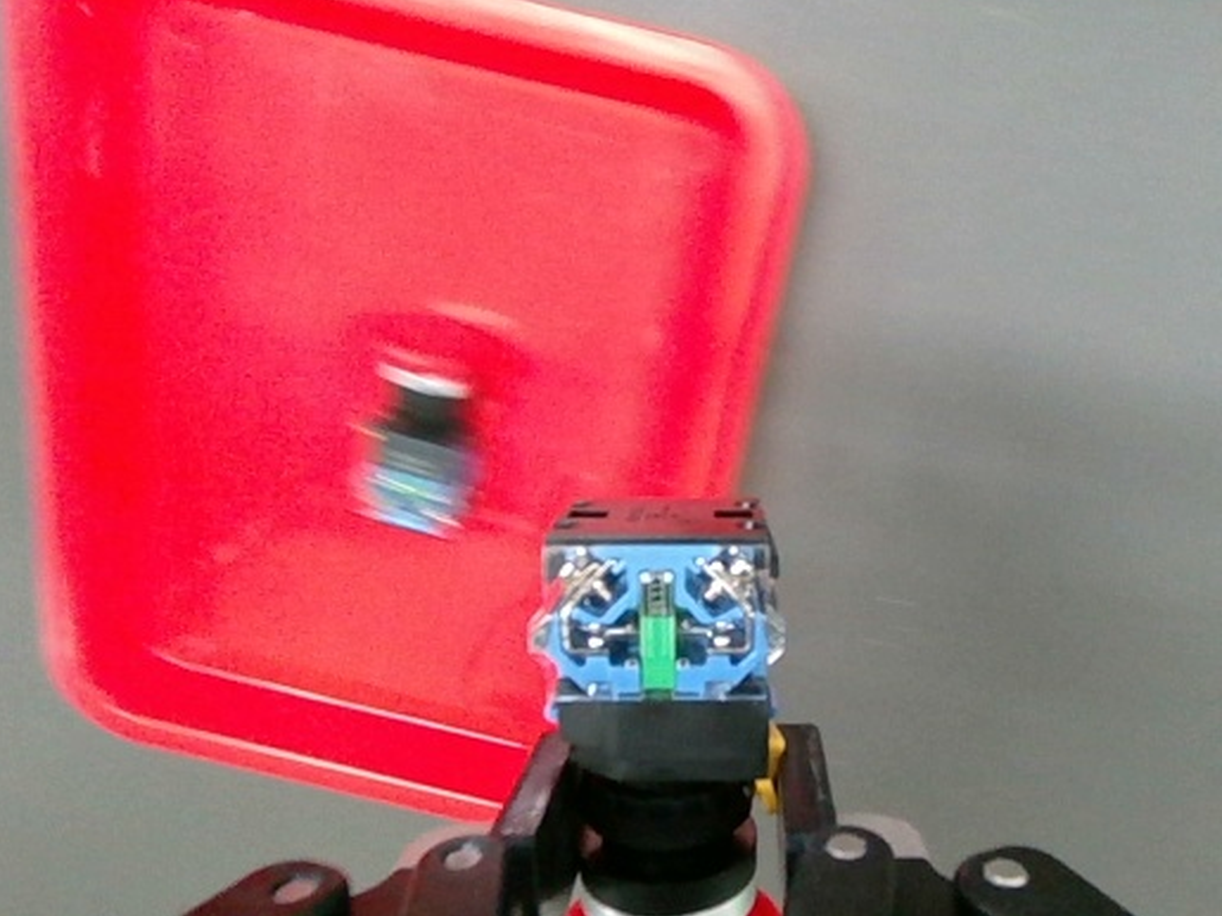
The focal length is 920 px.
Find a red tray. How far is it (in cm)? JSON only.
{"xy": [307, 167], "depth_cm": 33.9}
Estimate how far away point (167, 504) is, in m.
0.396
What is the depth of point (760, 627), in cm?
13.4
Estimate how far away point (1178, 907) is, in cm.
43.4
